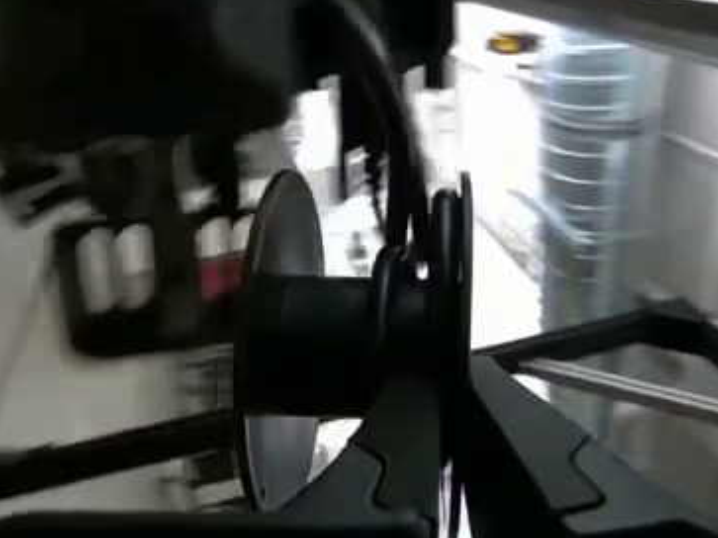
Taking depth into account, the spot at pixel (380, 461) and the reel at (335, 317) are 5.4 centimeters apart.
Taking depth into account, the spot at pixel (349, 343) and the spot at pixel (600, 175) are 299.5 centimeters apart.
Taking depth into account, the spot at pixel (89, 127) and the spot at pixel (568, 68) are 295.8 centimeters apart.
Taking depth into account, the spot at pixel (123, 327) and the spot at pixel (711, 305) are 291.9 centimeters apart.
